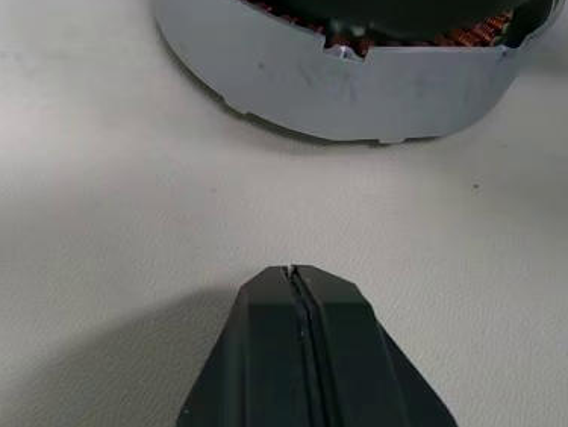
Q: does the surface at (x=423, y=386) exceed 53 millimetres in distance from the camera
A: yes
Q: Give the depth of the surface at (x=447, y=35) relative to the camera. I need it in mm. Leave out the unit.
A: 130
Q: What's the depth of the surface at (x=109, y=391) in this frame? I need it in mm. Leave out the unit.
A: 93
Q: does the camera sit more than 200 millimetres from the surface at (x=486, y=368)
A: no
